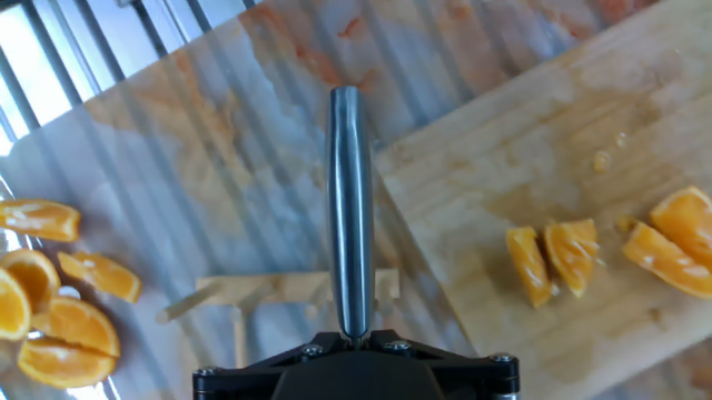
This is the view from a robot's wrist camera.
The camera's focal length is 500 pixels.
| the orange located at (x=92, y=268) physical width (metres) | 0.02 |
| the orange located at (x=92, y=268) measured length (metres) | 0.06 |
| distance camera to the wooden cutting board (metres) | 0.37 |
